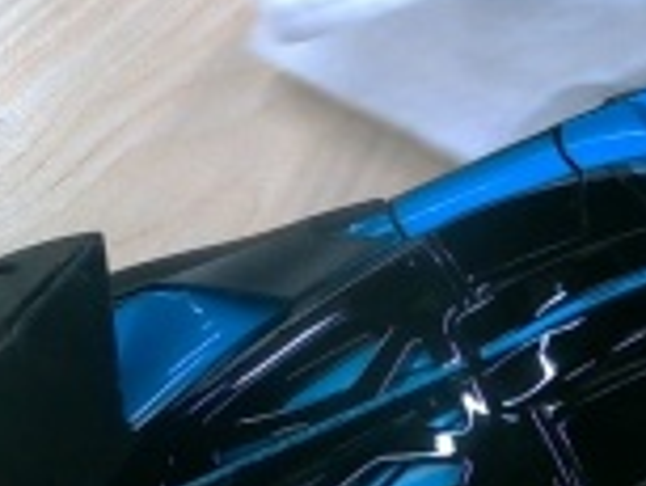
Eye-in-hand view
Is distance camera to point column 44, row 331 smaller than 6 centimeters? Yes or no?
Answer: no
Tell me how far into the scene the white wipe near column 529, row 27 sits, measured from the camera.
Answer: 12.2 centimeters
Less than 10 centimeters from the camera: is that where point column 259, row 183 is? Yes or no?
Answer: no
